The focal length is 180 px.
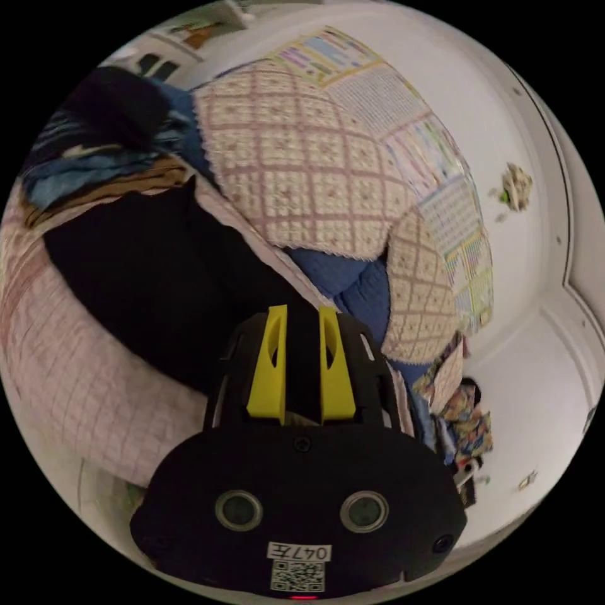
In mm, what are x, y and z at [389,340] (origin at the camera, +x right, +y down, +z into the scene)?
(580, 231, 1116)

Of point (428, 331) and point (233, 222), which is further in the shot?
point (428, 331)

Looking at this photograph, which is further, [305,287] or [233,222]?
[305,287]

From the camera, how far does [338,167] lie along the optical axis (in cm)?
65.5

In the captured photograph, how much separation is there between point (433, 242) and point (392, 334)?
700 mm

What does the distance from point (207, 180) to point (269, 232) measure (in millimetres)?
384

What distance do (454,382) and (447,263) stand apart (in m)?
1.698

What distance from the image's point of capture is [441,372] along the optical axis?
1583 mm

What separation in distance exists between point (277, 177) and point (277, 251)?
0.325 meters

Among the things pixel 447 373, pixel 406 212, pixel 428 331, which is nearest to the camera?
pixel 406 212

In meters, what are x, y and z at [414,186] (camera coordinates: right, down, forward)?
(0.932, -1.012, 1.109)

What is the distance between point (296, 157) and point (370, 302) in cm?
85.0

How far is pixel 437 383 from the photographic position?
1610 mm

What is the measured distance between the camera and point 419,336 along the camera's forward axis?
118.3cm

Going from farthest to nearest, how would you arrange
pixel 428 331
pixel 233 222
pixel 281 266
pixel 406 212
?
pixel 428 331 > pixel 406 212 > pixel 281 266 > pixel 233 222

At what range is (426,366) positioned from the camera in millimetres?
1423

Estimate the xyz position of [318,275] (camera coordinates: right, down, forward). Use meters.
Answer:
(0.072, -0.156, 0.881)

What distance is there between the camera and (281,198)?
0.646 meters

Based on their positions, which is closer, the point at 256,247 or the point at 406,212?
the point at 256,247

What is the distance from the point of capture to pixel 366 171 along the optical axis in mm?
689

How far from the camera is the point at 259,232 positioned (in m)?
0.721

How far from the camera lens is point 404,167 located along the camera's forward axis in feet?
3.383

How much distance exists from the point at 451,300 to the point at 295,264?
1338 millimetres
